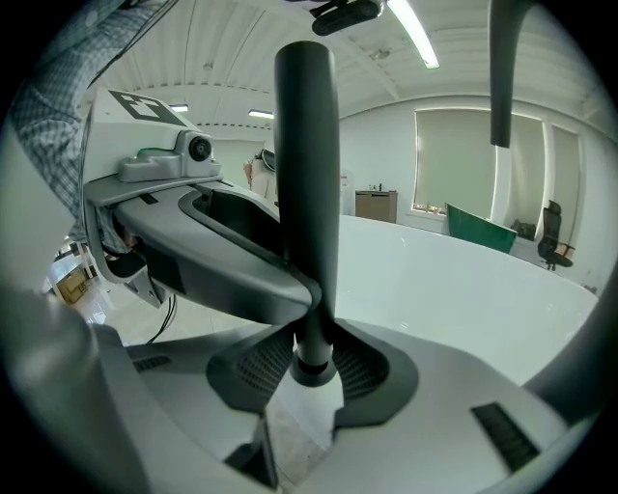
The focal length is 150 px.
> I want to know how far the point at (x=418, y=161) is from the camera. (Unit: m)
The distance from the camera to the point at (x=418, y=161) is 2.30 m.
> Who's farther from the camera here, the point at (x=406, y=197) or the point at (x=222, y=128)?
Looking at the point at (x=406, y=197) and the point at (x=222, y=128), the one further back is the point at (x=222, y=128).
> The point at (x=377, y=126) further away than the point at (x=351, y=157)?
Nope.
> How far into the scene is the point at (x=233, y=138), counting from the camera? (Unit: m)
The z-distance from the camera to the point at (x=233, y=138) is 3.45 m.
